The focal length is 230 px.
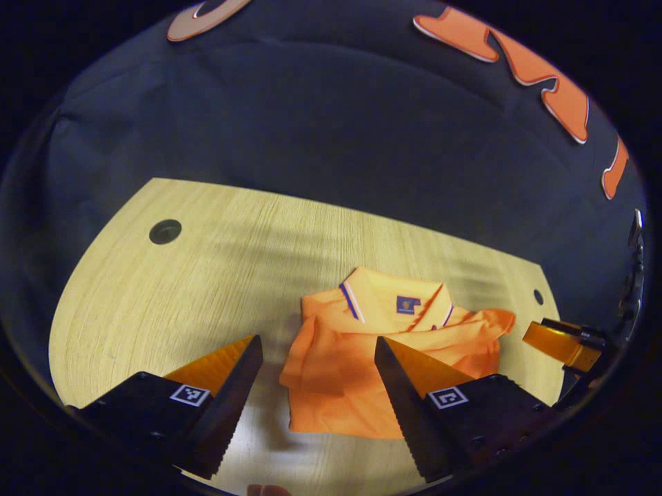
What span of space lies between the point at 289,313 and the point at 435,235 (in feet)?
1.090

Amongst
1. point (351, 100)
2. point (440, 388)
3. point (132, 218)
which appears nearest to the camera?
point (440, 388)

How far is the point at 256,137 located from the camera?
0.279 metres

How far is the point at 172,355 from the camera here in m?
0.169

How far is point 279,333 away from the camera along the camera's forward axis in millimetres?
228

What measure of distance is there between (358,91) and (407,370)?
32.8 cm

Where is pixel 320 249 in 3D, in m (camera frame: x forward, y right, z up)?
(0.327, -0.016, -0.002)

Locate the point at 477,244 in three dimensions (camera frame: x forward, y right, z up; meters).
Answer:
(0.444, 0.351, 0.012)

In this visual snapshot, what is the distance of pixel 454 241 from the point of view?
425 millimetres

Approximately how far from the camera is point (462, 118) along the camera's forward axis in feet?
0.664

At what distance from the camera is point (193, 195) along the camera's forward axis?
0.344m

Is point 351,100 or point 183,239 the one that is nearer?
point 351,100

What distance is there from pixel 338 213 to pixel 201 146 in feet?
0.922

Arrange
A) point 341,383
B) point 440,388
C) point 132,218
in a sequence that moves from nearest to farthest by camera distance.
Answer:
1. point 440,388
2. point 341,383
3. point 132,218

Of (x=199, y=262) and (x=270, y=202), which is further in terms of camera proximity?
(x=270, y=202)

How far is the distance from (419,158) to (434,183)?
0.058m

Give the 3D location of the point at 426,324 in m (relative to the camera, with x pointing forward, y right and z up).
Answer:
(0.261, 0.130, -0.115)

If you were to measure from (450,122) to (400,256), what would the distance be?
0.825 ft

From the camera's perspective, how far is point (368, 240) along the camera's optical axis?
36.2 centimetres

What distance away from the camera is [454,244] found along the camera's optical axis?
0.418 metres

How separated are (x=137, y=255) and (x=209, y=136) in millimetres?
243

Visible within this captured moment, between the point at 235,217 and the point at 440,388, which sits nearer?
the point at 440,388

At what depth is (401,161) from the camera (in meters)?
0.293
